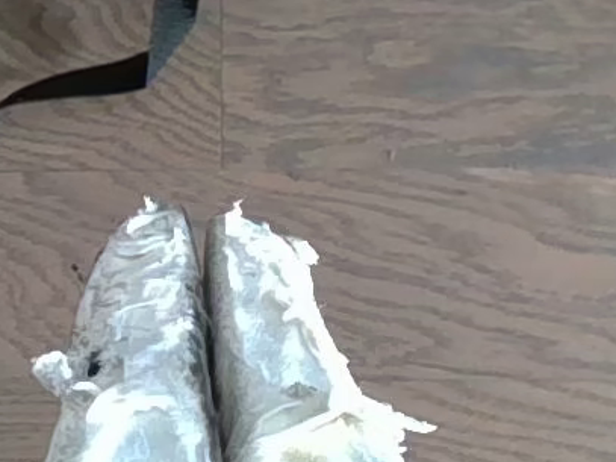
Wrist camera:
(1) What's the depth of the point at (283, 35) in this frame?
Solution: 61.4 centimeters
(2) What's the range from the camera to the point at (456, 226)?
Solution: 61.4 centimeters
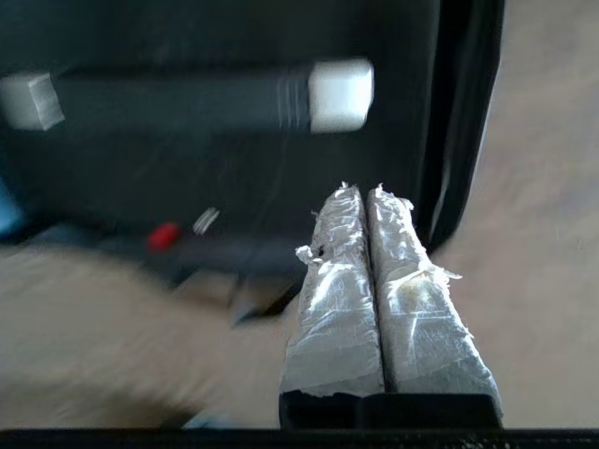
(3) What's the depth of the case at (178, 168) in this frame?
Solution: 23.0 centimeters
(4) What's the range from the camera to the point at (220, 207)?
Solution: 23.6 centimeters
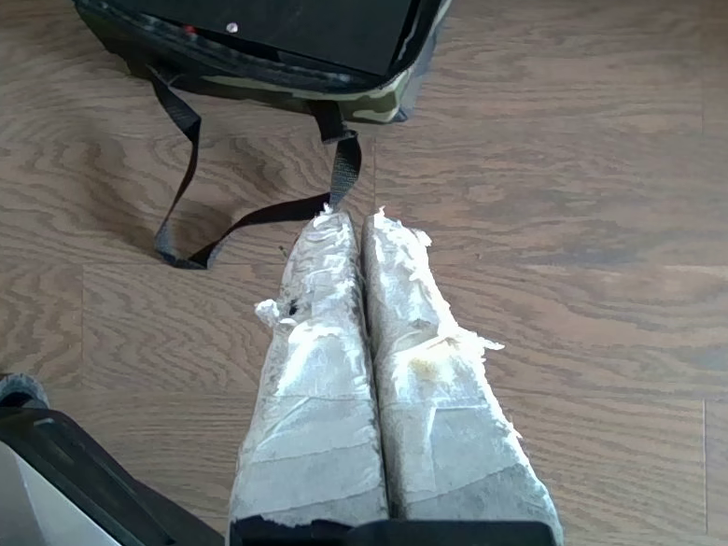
(5) What's the depth of the bag at (368, 102) in this frame?
Solution: 48.7 centimeters
(6) What's the range from the camera to the point at (228, 384)?
Solution: 58.5 centimeters
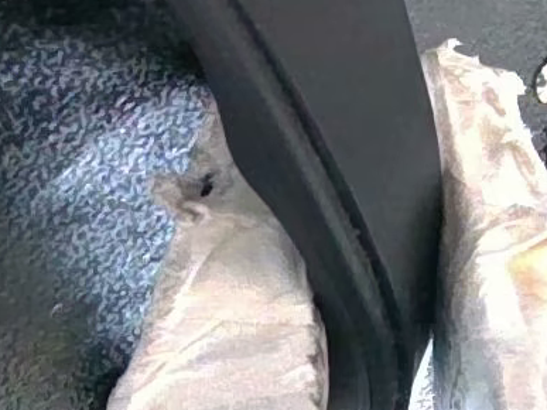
(7) What's the depth of the point at (86, 236) in this frame?
Solution: 29.1 centimeters
(8) What's the range from the camera to the point at (85, 218)?
Solution: 28.7 centimeters
